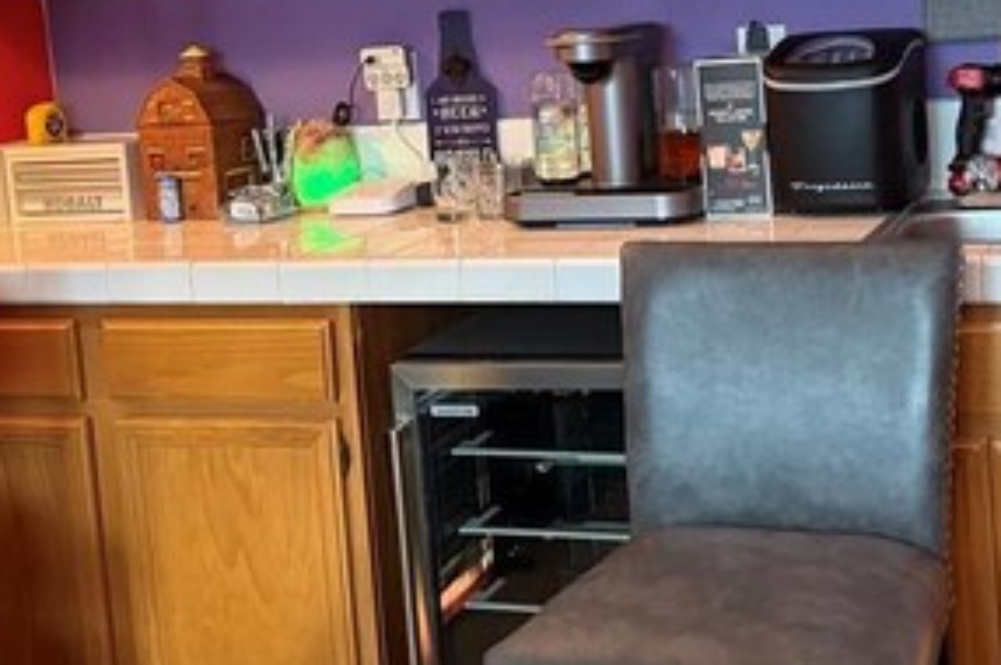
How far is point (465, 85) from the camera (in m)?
2.98
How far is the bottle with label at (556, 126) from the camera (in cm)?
282.0
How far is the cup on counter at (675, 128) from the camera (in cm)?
289.6
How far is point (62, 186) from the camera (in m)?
3.09
